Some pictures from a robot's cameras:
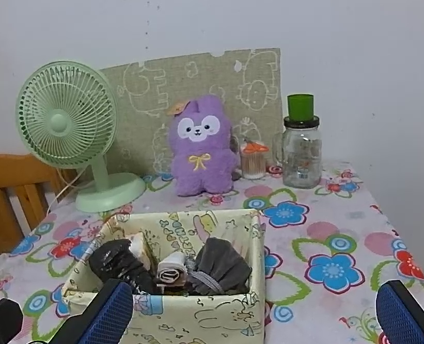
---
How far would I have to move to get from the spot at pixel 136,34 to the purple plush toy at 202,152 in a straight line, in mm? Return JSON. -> {"estimate_mm": 329}
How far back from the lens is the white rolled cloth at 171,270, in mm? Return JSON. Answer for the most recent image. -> {"estimate_mm": 315}
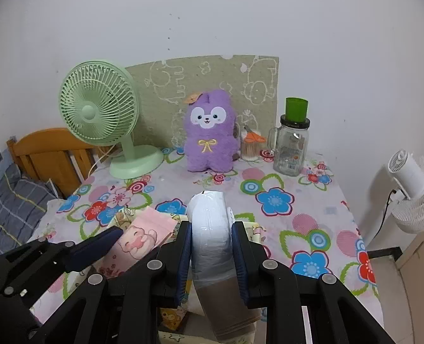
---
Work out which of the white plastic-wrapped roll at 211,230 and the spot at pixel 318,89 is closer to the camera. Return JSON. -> {"estimate": "white plastic-wrapped roll at 211,230"}
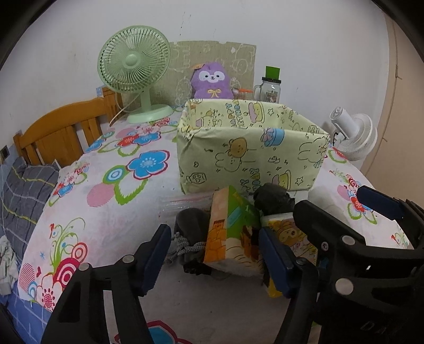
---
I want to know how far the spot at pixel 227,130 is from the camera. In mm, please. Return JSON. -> {"estimate_mm": 154}
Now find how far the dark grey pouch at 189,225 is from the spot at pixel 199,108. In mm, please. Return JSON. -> {"estimate_mm": 219}
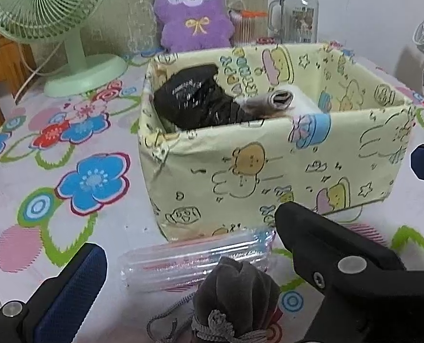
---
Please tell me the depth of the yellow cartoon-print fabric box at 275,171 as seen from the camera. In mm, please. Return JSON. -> {"estimate_mm": 187}
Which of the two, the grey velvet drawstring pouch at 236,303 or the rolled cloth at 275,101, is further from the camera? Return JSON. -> {"estimate": "rolled cloth"}
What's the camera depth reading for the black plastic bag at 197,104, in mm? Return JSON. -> {"estimate_mm": 209}
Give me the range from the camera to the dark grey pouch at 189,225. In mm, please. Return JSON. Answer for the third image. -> {"estimate_mm": 139}
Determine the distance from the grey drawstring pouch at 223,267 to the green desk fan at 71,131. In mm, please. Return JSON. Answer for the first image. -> {"estimate_mm": 420}
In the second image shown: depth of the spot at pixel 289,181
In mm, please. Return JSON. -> {"estimate_mm": 446}
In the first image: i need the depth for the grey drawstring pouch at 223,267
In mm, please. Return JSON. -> {"estimate_mm": 274}
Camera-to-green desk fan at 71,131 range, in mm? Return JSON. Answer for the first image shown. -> {"estimate_mm": 549}
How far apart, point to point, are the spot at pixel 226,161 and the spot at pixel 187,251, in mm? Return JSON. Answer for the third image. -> {"estimate_mm": 103}
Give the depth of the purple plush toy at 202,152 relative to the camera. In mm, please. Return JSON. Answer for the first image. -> {"estimate_mm": 649}
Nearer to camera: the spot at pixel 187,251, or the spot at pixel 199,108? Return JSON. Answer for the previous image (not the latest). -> {"estimate": "spot at pixel 187,251"}
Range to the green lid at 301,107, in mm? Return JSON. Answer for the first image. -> {"estimate_mm": 582}
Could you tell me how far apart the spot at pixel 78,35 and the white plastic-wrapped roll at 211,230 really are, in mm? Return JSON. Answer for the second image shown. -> {"estimate_mm": 765}
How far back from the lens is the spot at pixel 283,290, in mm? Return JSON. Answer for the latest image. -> {"estimate_mm": 191}
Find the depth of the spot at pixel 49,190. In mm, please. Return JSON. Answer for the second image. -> {"estimate_mm": 755}
